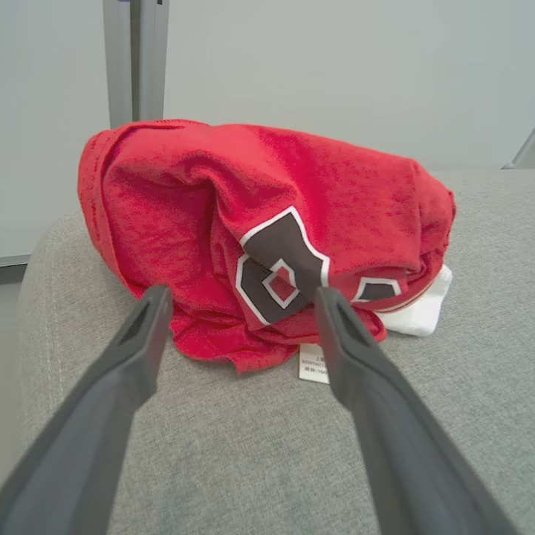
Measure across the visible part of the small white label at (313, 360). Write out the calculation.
Actual span: about 2.1 cm
Opposite edges: (313, 344), (313, 382)
Span in the image = 382 - 344 = 38 px
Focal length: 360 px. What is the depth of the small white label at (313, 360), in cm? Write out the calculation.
Depth = focal length * actual span / span in the image = 360 * 2.1 / 38 = 19.9 cm
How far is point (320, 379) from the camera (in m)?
0.191
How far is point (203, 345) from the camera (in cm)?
19.6
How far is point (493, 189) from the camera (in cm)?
40.7
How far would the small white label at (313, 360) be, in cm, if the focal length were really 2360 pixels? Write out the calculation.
Depth = focal length * actual span / span in the image = 2360 * 2.1 / 38 = 130.4 cm
